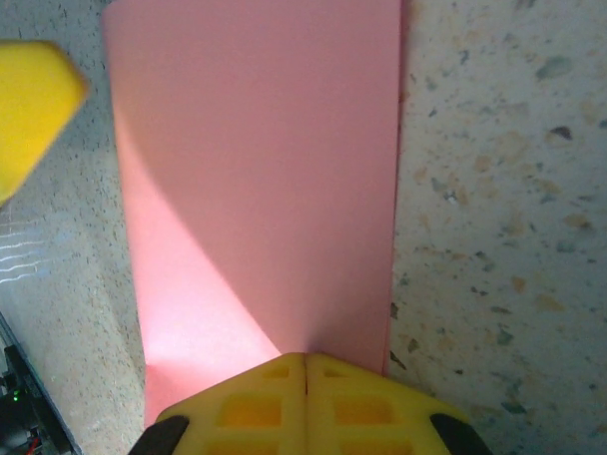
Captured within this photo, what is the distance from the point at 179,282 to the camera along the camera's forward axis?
0.119 metres

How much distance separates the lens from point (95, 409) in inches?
9.86

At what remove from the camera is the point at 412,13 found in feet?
0.198

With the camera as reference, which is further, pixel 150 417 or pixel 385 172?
pixel 150 417

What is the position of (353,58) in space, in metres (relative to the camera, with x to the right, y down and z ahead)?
(0.009, -0.030, 0.068)

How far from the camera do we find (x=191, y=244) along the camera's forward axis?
11.0cm

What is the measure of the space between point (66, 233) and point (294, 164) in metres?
0.191

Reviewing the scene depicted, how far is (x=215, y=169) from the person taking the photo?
97 mm

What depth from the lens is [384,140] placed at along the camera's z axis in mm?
67

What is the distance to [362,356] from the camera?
0.081 m

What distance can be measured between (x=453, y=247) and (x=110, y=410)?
23.7 centimetres

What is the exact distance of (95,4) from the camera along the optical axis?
13.6 centimetres

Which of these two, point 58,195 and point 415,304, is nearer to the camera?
point 415,304

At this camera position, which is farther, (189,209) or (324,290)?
(189,209)

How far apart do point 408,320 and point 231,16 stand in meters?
0.073

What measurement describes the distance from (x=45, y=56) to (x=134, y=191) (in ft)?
0.145

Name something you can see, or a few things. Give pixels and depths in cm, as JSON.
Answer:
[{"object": "paper", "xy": [262, 174], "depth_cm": 8.6}]

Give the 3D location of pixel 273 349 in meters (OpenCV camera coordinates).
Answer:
(-0.008, 0.030, 0.096)
